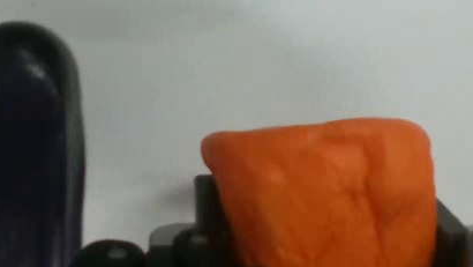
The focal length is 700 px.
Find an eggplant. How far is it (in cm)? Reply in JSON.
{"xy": [19, 177], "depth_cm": 20.8}
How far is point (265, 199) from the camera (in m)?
0.141
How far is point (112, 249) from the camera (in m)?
0.131
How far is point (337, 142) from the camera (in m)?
0.149
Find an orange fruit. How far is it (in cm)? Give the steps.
Position in the image: (324, 212)
Edge pixels: (232, 232), (435, 212)
Span in the image = √((435 − 232)² + (232 − 212)²) = 204 px
Real span ≈ 4.3 cm
Depth = focal length × real span / span in the image = 700 × 4.3 / 204 = 14.8 cm
